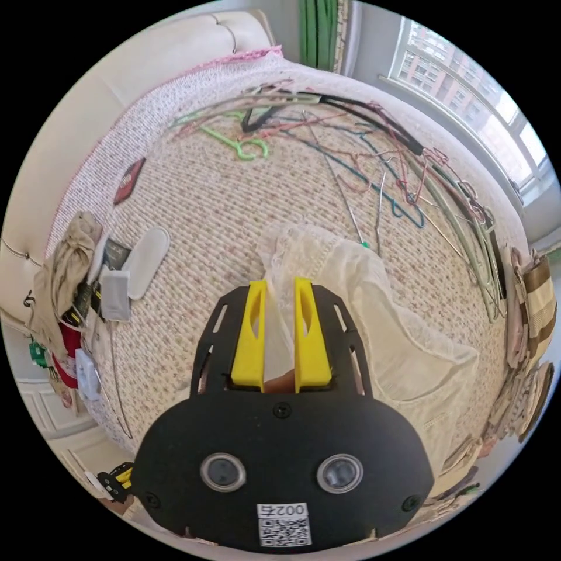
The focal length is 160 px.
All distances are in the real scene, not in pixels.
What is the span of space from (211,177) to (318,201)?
0.237 metres

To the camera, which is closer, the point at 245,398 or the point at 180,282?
the point at 245,398

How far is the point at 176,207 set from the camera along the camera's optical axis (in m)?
0.289

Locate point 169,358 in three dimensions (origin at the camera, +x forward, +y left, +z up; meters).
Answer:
(0.238, 0.207, -0.137)

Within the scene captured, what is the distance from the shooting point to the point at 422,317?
23.3cm

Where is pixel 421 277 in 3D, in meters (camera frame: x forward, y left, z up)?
(0.246, -0.264, 0.011)

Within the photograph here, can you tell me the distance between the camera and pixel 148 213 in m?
0.291

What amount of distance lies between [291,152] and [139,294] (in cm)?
44.2

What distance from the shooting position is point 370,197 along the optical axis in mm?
273

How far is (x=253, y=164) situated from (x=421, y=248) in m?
0.393

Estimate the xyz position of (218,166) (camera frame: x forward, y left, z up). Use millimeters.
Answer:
(300, 145, 265)

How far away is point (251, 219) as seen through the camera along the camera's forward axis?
27.5 centimetres

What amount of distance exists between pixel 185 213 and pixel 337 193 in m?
0.307

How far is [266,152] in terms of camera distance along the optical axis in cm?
29.9

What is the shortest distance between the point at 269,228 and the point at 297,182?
11.7 centimetres

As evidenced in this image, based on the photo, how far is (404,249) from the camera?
256 mm

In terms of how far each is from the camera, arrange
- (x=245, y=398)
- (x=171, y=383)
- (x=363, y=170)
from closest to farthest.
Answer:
(x=245, y=398), (x=171, y=383), (x=363, y=170)

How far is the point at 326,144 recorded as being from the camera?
29.6cm

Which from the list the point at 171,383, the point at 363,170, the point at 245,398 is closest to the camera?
the point at 245,398

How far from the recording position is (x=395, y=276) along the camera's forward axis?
24.9cm

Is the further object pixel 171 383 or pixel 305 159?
pixel 305 159

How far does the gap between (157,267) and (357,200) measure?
0.413 meters

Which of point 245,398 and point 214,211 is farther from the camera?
point 214,211
